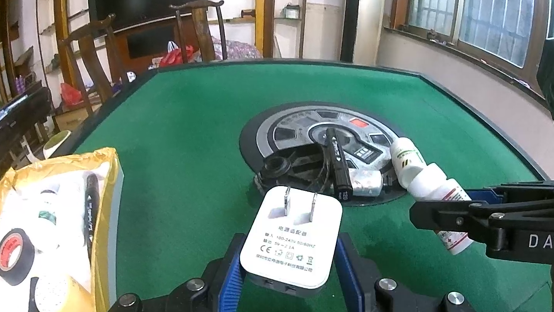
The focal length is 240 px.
How far should the jaws open to grab the white power adapter at x=288, y=250? -> About 39 millimeters.
The white power adapter at x=288, y=250 is how far from the camera? -> About 99 millimeters.
